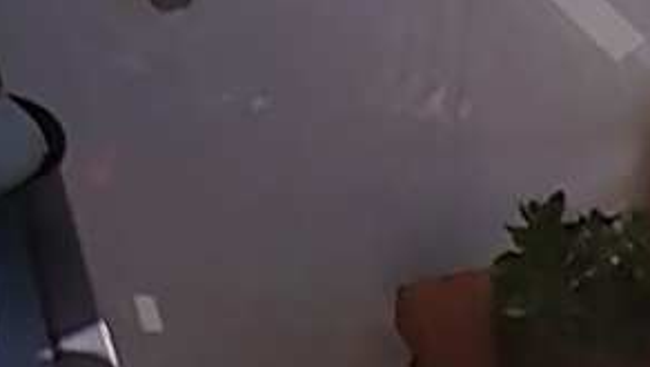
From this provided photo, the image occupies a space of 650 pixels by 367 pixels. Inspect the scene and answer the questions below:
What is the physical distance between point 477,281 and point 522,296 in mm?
256

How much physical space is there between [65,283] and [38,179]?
82 mm

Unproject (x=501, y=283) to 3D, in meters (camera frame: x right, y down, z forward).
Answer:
(0.174, 0.099, 1.348)

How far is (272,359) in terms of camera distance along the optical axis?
1882 millimetres

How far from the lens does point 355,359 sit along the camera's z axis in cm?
192.2

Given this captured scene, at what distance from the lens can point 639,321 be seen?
52.90 inches

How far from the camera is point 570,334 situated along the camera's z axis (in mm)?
1354

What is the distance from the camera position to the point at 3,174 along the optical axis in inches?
38.57

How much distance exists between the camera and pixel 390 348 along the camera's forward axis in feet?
6.240

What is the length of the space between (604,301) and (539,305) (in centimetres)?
7.2

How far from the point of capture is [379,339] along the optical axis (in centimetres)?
192.2

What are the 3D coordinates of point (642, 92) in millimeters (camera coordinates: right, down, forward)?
(454, -131, 1940)

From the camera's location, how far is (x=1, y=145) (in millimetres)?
974

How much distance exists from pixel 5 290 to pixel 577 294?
649 mm

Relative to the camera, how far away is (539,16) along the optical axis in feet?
5.672

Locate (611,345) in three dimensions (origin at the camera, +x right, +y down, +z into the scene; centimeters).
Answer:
(28.1, 16.0, 133.3)
